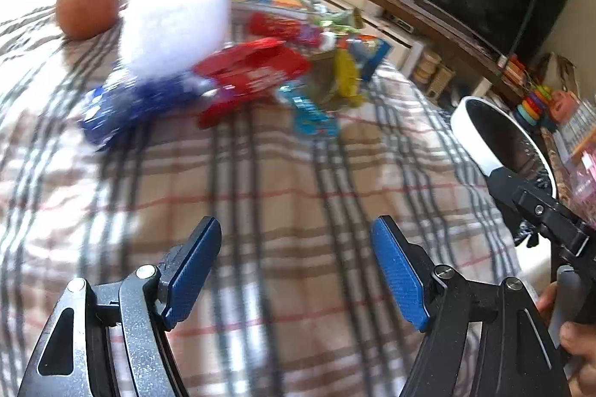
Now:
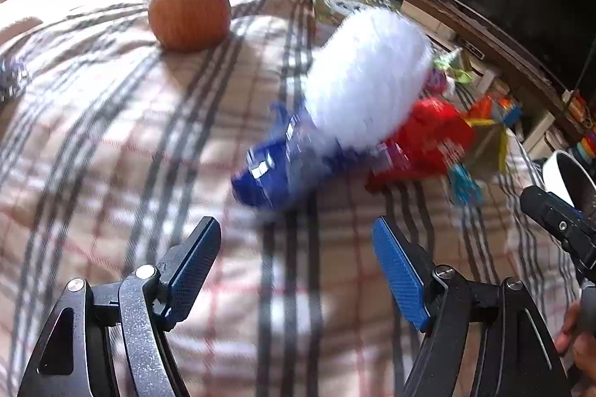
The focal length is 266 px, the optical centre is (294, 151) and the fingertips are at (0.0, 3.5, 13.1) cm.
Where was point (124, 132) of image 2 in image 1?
[22, 104]
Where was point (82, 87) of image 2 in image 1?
[1, 77]
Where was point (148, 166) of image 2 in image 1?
[34, 126]
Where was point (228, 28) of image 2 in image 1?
[117, 15]
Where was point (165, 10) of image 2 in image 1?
[64, 5]
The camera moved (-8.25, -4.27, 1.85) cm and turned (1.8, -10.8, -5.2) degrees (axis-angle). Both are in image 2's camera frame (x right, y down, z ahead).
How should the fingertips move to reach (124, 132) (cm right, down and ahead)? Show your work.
Same point in image 1: (22, 104)
Lens distortion: too large to triangulate
Depth ≈ 16.1 cm
Right of the camera ≈ -12.1 cm
Down from the camera ≈ -1.3 cm
Offset = (right, down, depth) - fingertips = (-12.1, -1.3, 16.1) - (0.0, 3.5, 13.1) = (-12.1, -4.8, 3.0) cm
Between the fingers? no
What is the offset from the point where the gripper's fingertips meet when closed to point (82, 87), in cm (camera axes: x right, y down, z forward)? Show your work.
Same point in image 1: (1, 77)
Lens distortion: too large to triangulate
Depth ≈ 17.9 cm
Right of the camera ≈ -19.3 cm
Down from the camera ≈ -5.8 cm
Offset = (right, down, depth) - fingertips = (-19.3, -5.8, 17.9) - (0.0, 3.5, 13.1) = (-19.3, -9.3, 4.8) cm
Between the fingers? no
